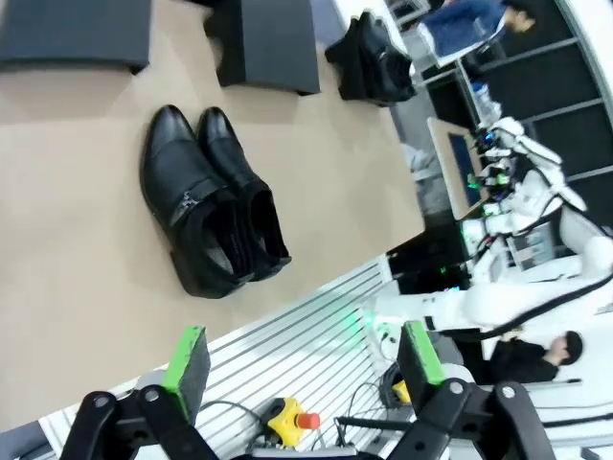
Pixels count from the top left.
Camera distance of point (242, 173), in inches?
Roughly 18.1 in from the viewpoint.

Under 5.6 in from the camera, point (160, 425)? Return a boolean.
true

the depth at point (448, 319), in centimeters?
Estimated at 85.6 cm.

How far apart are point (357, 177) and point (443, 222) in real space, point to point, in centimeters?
About 128.3 cm apart.

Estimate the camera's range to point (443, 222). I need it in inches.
I'd say 75.6 in.

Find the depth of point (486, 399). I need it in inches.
Roughly 3.9 in.

